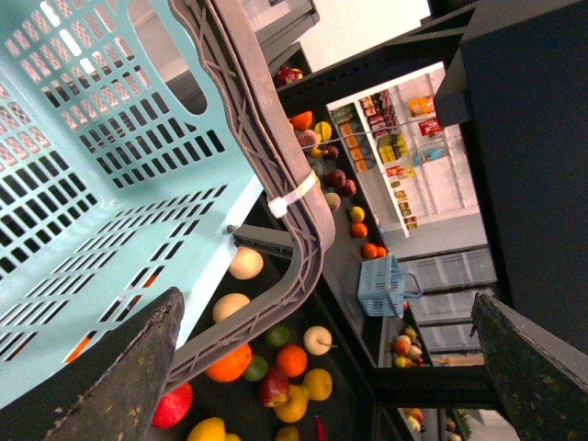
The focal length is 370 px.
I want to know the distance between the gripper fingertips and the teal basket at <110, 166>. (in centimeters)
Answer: 39.1 centimeters
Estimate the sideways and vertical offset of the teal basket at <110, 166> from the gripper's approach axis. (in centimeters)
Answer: 21.7 centimeters left and 8.2 centimeters down
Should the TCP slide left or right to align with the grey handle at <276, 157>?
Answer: left
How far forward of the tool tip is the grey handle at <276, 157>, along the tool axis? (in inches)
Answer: 3.5 inches
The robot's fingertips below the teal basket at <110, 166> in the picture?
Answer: yes
